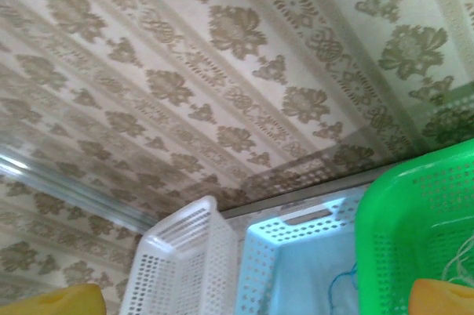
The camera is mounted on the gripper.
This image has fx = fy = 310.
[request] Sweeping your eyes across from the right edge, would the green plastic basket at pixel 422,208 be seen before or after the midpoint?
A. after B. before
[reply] B. before
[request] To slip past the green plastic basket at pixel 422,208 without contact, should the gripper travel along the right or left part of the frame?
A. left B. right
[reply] A. left
